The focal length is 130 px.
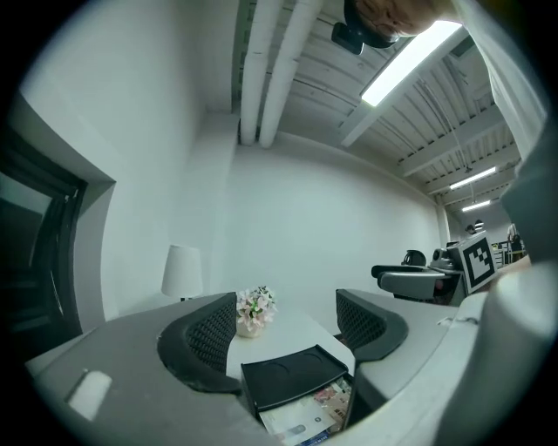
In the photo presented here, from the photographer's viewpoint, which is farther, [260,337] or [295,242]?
[295,242]

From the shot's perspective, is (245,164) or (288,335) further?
(245,164)

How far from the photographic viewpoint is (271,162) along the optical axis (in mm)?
1415

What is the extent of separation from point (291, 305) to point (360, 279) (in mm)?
1128

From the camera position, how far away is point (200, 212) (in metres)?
0.950

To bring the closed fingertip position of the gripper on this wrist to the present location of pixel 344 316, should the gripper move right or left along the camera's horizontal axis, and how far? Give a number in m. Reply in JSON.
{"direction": "right", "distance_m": 0.033}

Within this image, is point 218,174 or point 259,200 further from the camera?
point 259,200

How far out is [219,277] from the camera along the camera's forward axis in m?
1.069

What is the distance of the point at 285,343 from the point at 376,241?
5.961 feet

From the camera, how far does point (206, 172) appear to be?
1017 mm

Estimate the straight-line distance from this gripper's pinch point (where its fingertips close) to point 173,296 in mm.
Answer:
461

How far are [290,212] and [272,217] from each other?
0.202 meters

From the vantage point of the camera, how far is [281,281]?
1.226 metres

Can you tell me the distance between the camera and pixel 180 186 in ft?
3.060

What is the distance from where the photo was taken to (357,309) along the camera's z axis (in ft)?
0.188

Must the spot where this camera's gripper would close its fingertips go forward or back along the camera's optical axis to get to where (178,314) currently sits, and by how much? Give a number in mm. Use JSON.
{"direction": "back", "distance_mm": 60}

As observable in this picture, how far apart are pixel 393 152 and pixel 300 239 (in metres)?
2.500

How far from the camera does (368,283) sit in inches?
58.62

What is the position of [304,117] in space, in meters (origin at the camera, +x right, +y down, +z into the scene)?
(0.320, -1.439, 1.469)

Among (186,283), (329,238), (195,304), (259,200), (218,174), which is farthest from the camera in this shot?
(329,238)

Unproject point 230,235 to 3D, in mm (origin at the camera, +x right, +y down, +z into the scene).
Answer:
(-470, 111, 1180)

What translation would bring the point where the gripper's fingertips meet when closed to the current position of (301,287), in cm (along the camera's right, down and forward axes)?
(20.1, 60.9, 115.6)

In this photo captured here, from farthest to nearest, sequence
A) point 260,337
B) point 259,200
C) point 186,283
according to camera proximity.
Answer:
1. point 259,200
2. point 260,337
3. point 186,283

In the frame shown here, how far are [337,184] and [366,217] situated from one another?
2.042ft

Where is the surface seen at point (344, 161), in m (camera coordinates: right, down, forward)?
(0.936, -0.915, 1.711)

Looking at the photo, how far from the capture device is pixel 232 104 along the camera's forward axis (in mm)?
1140

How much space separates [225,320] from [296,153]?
173.6cm
